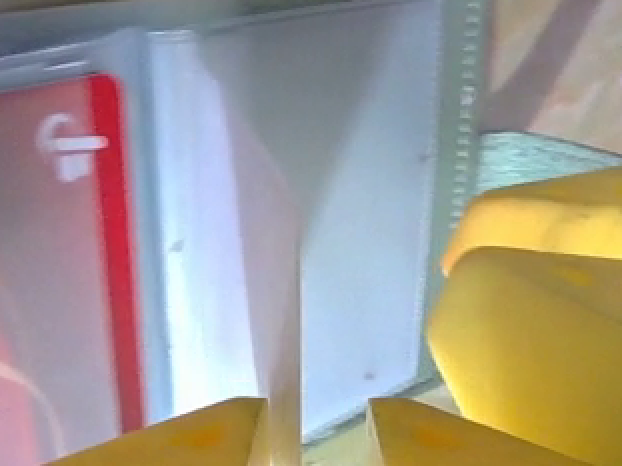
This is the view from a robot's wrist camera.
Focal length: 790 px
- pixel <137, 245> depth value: 12.5 centimeters
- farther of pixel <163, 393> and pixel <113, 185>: Pixel <163, 393>
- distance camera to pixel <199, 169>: 12.9 centimeters
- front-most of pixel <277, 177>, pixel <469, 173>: Pixel <277, 177>
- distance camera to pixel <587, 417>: 8.6 centimeters
